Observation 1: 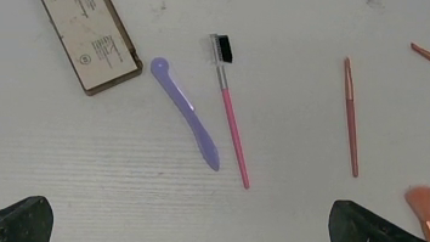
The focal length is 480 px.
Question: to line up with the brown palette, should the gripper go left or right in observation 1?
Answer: left

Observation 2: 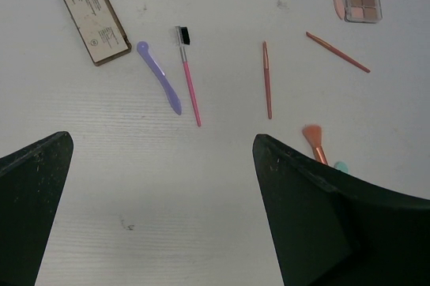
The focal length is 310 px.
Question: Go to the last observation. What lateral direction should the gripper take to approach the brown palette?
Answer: left

